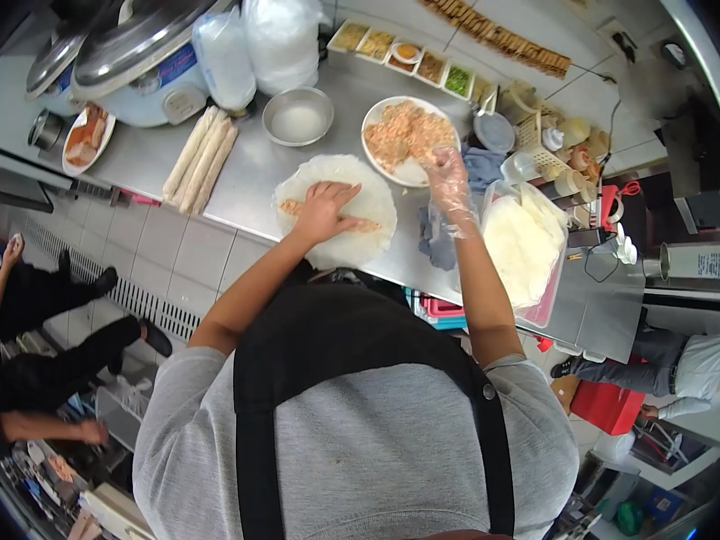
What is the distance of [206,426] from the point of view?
159 millimetres

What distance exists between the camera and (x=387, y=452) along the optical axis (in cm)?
15.4

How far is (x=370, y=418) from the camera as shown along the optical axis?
18.0 centimetres

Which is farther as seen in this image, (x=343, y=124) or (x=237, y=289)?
(x=343, y=124)

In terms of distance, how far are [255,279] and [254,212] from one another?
0.726ft

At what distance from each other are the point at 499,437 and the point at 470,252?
306mm

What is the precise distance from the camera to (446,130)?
0.53 m

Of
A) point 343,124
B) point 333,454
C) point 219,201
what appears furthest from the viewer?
point 343,124

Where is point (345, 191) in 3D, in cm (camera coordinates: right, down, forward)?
(-2.7, -14.5, 50.0)

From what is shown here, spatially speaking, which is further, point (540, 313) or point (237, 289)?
point (540, 313)

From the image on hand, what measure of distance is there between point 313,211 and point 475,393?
0.38 meters

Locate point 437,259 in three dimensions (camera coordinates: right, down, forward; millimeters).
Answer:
(173, -24, 600)

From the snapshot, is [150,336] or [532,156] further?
[150,336]

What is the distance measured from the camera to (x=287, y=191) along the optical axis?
56.1 centimetres

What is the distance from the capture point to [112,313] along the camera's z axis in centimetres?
113.9

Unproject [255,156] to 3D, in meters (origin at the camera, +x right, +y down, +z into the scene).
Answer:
(-0.232, -0.251, 0.547)

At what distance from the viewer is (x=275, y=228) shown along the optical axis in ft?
1.79

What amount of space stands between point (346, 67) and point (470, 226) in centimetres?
53.1

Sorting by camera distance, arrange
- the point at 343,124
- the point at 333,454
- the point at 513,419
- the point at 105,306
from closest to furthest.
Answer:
the point at 333,454, the point at 513,419, the point at 343,124, the point at 105,306

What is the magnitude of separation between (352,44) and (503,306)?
655 millimetres

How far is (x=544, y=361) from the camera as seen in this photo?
4.998 feet

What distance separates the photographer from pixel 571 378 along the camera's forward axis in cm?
161.3

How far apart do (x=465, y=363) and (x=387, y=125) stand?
1.569 feet
